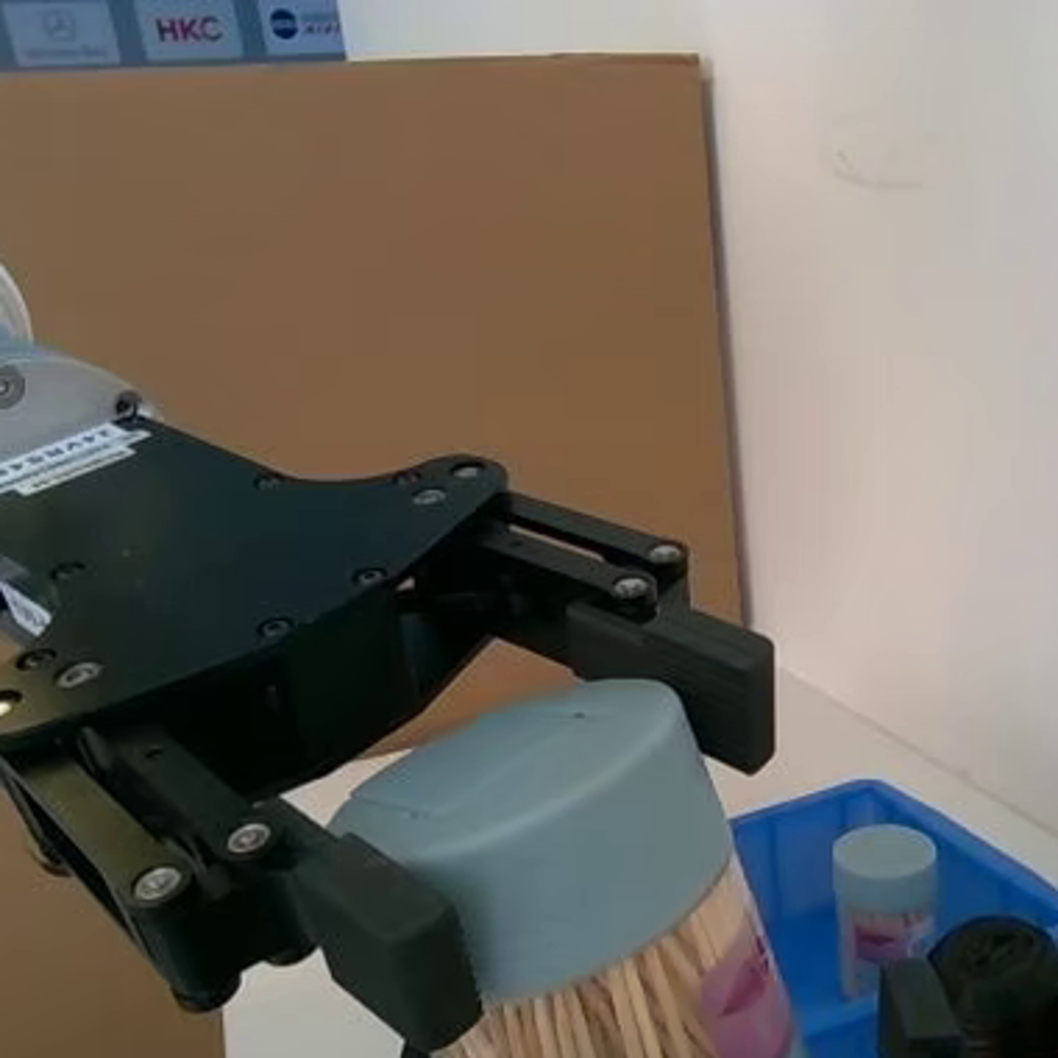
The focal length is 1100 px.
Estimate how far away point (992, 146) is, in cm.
59.1
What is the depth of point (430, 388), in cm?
82.7
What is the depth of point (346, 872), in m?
0.12
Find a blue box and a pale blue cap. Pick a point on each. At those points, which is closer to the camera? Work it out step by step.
Blue box: at (783, 842), depth ≈ 60.3 cm
Pale blue cap: at (566, 819), depth ≈ 12.0 cm
Depths: 12.0 < 60.3
Closer: pale blue cap
